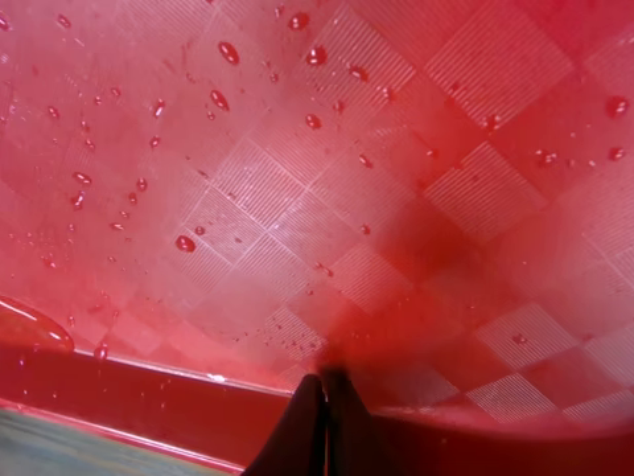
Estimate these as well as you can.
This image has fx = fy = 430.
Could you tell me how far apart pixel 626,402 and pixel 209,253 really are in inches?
3.4

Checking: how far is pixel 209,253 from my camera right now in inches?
3.4

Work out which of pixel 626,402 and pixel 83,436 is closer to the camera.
pixel 626,402

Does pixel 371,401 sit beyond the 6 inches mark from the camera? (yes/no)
No.

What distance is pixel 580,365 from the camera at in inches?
3.1

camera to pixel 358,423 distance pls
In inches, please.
2.7

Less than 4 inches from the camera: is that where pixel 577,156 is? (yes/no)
Yes.

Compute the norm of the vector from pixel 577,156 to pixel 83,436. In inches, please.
7.3

